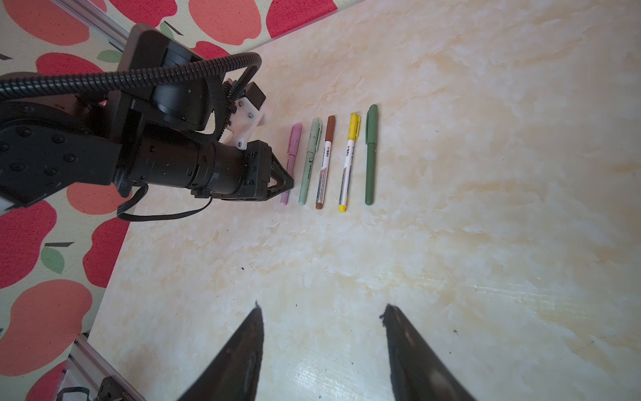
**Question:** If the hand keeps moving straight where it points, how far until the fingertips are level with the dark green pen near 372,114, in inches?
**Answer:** 10.6 in

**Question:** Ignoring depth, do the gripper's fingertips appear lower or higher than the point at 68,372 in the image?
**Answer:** Higher

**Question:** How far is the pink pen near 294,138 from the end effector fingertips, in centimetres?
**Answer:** 33.2 cm

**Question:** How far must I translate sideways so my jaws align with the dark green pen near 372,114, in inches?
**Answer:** Right by 2.9 in

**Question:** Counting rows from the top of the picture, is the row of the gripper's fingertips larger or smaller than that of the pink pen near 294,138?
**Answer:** Larger

